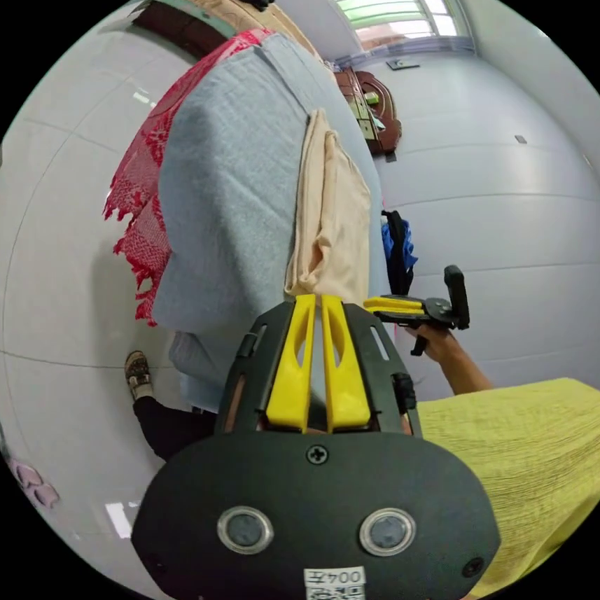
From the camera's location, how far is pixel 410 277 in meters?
1.286

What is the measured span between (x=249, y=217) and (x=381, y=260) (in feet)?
3.043

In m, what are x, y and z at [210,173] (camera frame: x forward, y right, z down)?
(0.183, -0.103, -0.140)

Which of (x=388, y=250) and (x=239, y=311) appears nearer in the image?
(x=239, y=311)

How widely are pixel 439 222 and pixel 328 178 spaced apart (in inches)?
70.69

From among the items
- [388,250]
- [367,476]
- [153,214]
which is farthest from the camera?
[388,250]

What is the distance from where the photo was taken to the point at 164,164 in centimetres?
18.2

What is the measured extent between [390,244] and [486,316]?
1132mm

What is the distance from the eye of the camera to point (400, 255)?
3.842 ft

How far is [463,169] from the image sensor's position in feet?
4.445

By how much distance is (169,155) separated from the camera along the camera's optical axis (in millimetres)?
177

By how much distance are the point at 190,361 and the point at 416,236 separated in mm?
2005

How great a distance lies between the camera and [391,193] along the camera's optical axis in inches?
72.16

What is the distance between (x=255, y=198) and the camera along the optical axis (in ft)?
0.768

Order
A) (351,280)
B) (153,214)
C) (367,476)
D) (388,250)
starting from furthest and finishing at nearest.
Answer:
(388,250) → (351,280) → (153,214) → (367,476)

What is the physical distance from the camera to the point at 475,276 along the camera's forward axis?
129.8 centimetres

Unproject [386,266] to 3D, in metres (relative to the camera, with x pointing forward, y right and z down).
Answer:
(1.187, 0.558, -0.220)

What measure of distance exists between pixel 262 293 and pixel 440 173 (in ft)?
7.847

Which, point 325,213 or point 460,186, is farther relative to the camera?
point 460,186

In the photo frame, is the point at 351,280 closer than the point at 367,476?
No

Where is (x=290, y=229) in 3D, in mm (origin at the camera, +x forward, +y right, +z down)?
(300, -15, -110)

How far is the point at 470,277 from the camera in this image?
52.08 inches

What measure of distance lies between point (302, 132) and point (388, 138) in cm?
232.3
